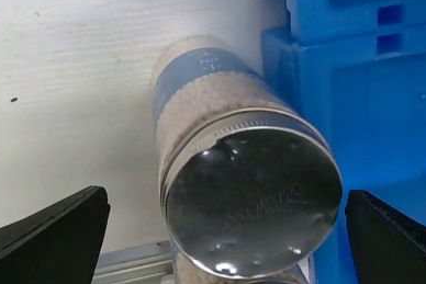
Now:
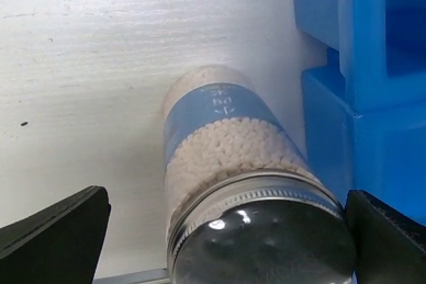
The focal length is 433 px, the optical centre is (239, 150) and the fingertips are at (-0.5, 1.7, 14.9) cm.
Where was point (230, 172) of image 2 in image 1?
[218, 111]
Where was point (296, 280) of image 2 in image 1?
[285, 211]
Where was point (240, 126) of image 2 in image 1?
[226, 77]
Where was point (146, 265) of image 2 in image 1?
[141, 240]
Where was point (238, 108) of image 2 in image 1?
[224, 64]
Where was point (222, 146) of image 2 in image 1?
[209, 93]
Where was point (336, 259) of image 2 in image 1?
[322, 189]
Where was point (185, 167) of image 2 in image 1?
[174, 115]
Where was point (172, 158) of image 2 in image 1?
[162, 113]
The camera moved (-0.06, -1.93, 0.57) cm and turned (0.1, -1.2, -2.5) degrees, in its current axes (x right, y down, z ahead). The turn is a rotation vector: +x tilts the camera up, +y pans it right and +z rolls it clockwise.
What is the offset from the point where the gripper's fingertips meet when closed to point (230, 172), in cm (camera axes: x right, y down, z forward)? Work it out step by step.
Same point in image 1: (218, 111)
Lens distortion: small
With the camera's turn undone = (218, 111) rotated by (-0.1, 1.2, 2.5) degrees = (229, 111)
Shift in y = 111 - 172 = -61 px
Pixels from centre = 111 - 150 = -39 px
Depth = (focal length × move down - pixels from centre × move ahead) / shift = (433 × (-1.93) - (-39) × 0.57) / (-61) = (-835.69 - (-22.23)) / (-61) = -813.46 / (-61) = 13.3 cm
Right of the camera = (x - centre x) × depth / focal length = (230 - 239) × 13.3 / 433 = -0.3 cm
Down from the camera = (y - centre y) × depth / focal length = (172 - 150) × 13.3 / 433 = 0.7 cm
From the fingertips = (right, down, depth) - fingertips = (-0.3, 0.7, 13.3) - (-0.5, 1.7, 14.9) = (0.2, -1.0, -1.6) cm
Would the fingertips close on that exact spot? no
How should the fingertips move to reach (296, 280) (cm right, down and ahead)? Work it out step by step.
Same point in image 1: (285, 211)
Lens distortion: small
With the camera's turn undone = (285, 211) rotated by (-0.1, 1.2, 2.5) degrees = (291, 214)
Shift in y = 214 - 280 = -66 px
Pixels from centre = 214 - 150 = 64 px
Depth = (focal length × move down - pixels from centre × move ahead) / shift = (433 × (-1.93) - 64 × 0.57) / (-66) = (-835.69 - 36.48) / (-66) = -872.17 / (-66) = 13.2 cm
Right of the camera = (x - centre x) × depth / focal length = (296 - 239) × 13.2 / 433 = 1.7 cm
Down from the camera = (y - centre y) × depth / focal length = (280 - 150) × 13.2 / 433 = 4.0 cm
From the fingertips = (right, down, depth) - fingertips = (1.7, 4.0, 13.2) - (-0.5, 1.7, 14.9) = (2.2, 2.3, -1.7) cm
Would the fingertips close on that exact spot? maybe
